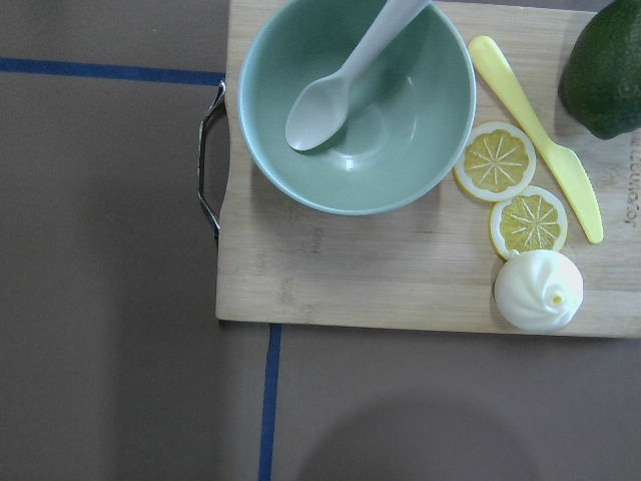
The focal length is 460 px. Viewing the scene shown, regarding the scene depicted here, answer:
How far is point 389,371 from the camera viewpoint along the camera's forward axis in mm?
354

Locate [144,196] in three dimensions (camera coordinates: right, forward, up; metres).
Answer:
(-0.132, 0.345, 0.031)

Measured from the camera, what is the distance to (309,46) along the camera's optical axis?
299 millimetres

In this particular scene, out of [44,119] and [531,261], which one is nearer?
[531,261]

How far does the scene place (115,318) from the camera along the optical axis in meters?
0.35

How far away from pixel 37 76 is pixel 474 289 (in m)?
0.36

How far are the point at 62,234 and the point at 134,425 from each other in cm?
15.4

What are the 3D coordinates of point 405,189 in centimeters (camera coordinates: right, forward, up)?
(5.0, 27.9, 3.0)

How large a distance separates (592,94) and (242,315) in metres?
0.28

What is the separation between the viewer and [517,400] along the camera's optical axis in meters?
0.36

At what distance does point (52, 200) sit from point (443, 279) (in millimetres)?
296

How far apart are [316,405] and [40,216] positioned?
9.89 inches

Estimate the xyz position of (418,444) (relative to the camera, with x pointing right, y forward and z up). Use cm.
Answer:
(7.4, 35.7, -15.9)

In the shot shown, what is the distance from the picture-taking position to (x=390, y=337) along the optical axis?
0.35 meters

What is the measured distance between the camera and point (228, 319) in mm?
341

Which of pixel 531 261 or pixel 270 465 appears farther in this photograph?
pixel 270 465

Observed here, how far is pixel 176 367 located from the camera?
0.35 metres

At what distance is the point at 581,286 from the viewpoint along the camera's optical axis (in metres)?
0.32

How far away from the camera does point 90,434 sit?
35.2 cm

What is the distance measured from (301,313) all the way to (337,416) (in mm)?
86
